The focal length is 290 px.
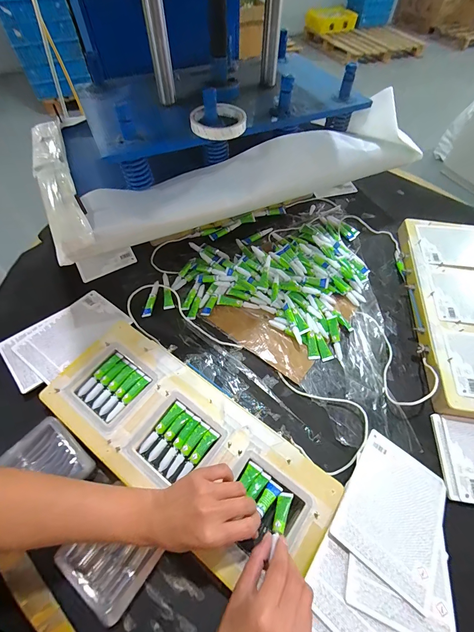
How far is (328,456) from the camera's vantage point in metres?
0.433

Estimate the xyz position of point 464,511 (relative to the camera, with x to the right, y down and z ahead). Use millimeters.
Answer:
(320, 274, 409)

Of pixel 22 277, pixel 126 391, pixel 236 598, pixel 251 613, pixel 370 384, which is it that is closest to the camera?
pixel 251 613

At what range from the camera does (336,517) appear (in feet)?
1.171

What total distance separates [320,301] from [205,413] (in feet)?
0.954

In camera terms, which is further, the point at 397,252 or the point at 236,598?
the point at 397,252

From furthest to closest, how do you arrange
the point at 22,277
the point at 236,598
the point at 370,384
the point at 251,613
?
the point at 22,277, the point at 370,384, the point at 236,598, the point at 251,613

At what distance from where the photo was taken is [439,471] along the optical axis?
418 mm

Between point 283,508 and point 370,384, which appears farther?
point 370,384

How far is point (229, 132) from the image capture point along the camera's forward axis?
445 mm

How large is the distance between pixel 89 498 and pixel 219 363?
26.0 cm

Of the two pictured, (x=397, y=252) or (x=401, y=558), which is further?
(x=397, y=252)

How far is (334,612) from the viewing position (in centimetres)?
30.2

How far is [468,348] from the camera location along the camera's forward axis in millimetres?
480

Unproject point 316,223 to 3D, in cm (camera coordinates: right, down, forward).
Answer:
(18.6, -21.6, 68.1)

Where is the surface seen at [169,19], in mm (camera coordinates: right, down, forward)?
(-111, -487, 479)

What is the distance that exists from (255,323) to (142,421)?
25.1 centimetres

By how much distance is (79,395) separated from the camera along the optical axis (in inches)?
17.39

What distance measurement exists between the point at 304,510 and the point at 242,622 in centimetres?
13.2

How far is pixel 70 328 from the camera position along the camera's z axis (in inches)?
20.92

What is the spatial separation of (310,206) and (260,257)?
0.237 metres

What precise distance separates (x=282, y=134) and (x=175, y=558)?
0.653 meters

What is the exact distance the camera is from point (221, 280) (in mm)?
572
